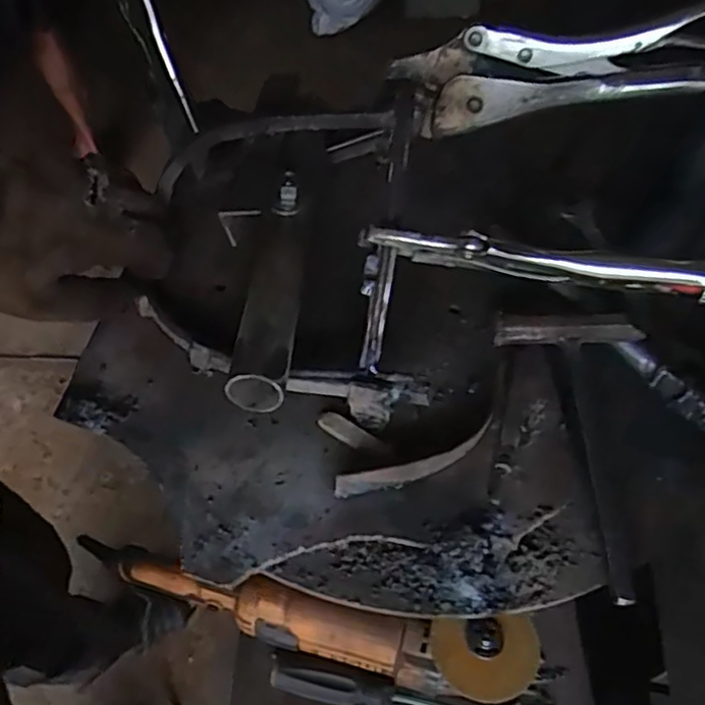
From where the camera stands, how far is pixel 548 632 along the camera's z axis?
626 mm

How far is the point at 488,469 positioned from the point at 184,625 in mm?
903

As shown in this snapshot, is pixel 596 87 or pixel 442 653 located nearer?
pixel 596 87

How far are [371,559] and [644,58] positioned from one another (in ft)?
1.081

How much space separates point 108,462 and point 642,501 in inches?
44.79

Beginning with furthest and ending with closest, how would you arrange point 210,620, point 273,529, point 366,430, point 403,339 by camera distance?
point 210,620, point 403,339, point 366,430, point 273,529

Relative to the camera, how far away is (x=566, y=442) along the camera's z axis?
0.400 metres

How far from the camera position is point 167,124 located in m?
0.487

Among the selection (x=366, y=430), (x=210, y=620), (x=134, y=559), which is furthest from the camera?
(x=210, y=620)

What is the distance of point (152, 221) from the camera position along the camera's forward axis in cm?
40.8

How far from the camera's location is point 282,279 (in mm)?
394

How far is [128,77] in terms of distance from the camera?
1.524 m

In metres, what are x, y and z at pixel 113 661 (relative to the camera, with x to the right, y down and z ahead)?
(-0.391, 0.507, 1.082)

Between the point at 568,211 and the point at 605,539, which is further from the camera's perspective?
the point at 568,211

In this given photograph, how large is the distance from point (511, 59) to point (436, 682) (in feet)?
1.544

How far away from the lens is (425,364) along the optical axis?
417 millimetres

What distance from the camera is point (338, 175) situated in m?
0.544

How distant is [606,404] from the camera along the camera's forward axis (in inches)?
16.64

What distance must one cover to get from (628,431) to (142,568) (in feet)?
1.466

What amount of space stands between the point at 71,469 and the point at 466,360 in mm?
1106

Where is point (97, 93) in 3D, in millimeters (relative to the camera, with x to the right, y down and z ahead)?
(-599, -608, 1548)

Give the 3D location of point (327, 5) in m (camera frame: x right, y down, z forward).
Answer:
(-0.096, -1.328, 2.526)

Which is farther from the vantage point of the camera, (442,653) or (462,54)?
(442,653)
